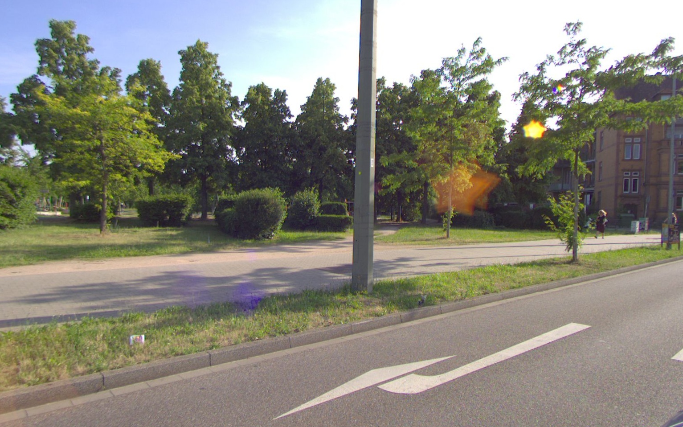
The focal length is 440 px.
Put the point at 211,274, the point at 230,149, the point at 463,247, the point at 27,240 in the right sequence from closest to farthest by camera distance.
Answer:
the point at 211,274
the point at 27,240
the point at 463,247
the point at 230,149

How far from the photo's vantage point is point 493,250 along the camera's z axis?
53.8ft

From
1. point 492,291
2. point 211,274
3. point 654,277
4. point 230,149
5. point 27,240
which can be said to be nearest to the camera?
point 492,291

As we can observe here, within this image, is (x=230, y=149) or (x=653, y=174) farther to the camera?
(x=653, y=174)

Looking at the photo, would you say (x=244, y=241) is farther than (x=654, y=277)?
Yes

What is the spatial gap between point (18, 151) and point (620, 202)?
2453 inches

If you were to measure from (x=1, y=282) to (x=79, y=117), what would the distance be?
1180cm

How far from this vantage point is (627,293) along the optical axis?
914 cm

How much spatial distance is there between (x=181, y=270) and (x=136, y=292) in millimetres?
2182

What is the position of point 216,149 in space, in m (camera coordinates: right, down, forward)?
(-10.08, -5.00, 34.97)

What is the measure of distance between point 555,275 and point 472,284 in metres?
2.89

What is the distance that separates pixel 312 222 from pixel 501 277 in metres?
16.1

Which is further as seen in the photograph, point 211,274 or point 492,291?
point 211,274

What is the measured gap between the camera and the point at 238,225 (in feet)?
63.5

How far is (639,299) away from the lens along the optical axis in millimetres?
8552

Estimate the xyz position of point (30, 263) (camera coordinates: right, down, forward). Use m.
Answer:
(-7.02, 1.09, 9.54)

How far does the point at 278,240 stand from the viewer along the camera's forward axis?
1778 centimetres

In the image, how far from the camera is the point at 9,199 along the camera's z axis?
19978 mm

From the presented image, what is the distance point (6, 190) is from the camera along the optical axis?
18.8 meters

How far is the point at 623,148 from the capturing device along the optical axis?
52373 millimetres

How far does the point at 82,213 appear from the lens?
26674 millimetres

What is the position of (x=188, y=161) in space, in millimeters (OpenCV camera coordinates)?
(-11041, -3605, 31206)

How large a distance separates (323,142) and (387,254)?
2226 cm
